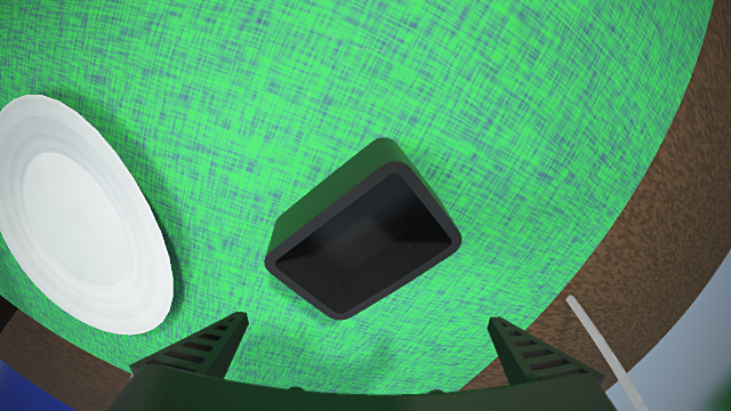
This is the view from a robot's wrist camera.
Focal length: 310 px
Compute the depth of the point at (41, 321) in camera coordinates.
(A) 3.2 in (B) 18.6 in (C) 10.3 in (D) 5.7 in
C
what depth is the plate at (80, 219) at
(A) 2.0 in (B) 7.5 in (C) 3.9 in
B
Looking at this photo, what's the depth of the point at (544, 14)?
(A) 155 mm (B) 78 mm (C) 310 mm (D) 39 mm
A
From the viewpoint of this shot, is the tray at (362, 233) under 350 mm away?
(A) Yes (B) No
A
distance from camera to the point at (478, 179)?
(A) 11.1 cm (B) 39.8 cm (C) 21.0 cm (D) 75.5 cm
C
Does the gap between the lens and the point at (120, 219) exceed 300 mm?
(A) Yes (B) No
B
